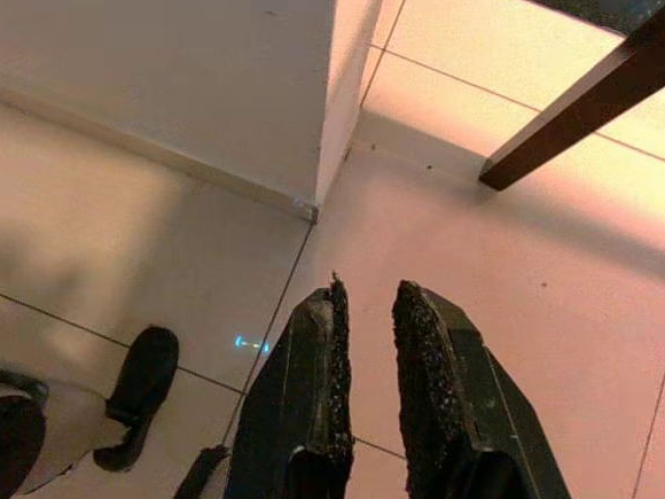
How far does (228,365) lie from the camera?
667 millimetres

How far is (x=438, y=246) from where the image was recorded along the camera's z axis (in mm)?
716

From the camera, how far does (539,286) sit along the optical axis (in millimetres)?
720

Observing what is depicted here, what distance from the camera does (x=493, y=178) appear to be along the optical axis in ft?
2.333

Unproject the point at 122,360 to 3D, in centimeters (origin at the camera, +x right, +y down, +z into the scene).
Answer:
(-30.6, 16.2, 66.3)

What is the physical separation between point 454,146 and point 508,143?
0.319ft

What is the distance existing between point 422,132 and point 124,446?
0.629 meters

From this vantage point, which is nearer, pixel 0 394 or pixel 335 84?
pixel 0 394

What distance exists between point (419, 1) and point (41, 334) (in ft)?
2.630

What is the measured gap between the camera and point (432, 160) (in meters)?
0.740

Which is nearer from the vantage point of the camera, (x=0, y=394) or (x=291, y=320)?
(x=291, y=320)

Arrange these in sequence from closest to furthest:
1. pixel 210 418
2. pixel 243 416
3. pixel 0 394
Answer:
pixel 243 416
pixel 0 394
pixel 210 418

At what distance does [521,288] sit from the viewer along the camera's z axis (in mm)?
717

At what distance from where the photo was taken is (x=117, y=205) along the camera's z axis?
0.689m

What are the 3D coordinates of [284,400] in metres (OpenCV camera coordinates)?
(-0.008, 0.024, 0.074)

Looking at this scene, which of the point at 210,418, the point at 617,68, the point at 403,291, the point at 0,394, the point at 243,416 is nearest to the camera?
the point at 243,416

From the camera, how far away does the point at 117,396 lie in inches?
24.20

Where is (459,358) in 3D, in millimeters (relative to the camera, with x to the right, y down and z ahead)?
(22, 19, 80)

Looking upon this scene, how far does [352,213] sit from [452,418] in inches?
25.42

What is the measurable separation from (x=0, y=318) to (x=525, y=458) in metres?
0.783

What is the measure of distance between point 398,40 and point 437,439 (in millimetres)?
803

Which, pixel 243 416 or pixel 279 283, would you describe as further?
pixel 279 283

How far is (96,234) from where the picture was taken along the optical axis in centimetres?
68.1
